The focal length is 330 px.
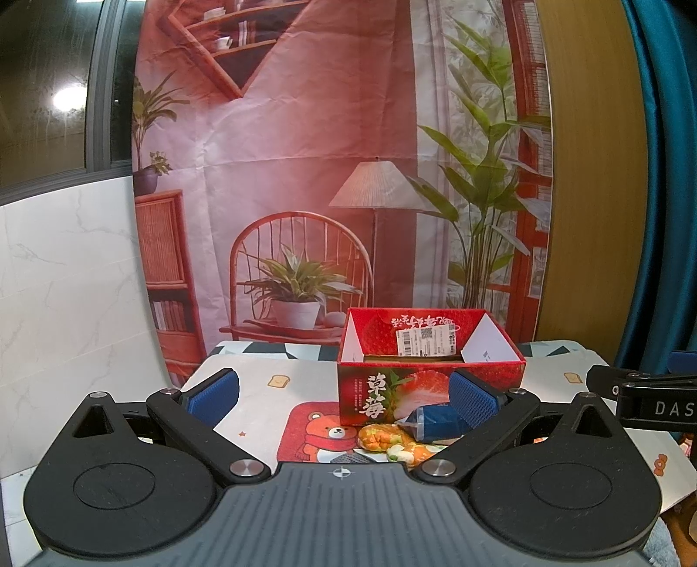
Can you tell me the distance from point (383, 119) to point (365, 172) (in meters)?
0.145

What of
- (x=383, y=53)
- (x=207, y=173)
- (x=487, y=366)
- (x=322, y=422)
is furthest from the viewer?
(x=207, y=173)

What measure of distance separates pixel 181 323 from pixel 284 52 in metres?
0.864

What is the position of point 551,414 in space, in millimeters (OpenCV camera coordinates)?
(62, 37, 76)

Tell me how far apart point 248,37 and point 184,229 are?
23.50 inches

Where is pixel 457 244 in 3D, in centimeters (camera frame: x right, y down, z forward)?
(28.2, -11.4, 75.6)

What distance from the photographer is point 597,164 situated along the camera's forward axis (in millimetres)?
591

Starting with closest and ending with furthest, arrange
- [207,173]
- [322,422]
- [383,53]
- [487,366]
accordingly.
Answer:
1. [487,366]
2. [322,422]
3. [383,53]
4. [207,173]

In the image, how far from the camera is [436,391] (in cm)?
45.0

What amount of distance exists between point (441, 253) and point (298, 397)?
477 millimetres

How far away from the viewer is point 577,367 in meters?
0.580

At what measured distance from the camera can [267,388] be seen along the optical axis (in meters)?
0.602

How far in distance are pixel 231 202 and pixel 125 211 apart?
0.505 meters

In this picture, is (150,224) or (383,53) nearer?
(383,53)

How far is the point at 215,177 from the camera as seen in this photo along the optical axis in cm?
79.6

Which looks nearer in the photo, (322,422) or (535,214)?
(322,422)

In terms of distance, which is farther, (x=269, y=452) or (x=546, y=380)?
(x=546, y=380)

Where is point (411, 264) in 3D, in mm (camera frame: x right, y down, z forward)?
(169, -65, 791)

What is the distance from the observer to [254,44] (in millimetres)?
678

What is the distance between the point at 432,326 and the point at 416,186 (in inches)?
13.21

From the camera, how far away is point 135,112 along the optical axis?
76.4 centimetres

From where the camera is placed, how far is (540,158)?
64.0cm

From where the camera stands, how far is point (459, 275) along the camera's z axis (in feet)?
2.556
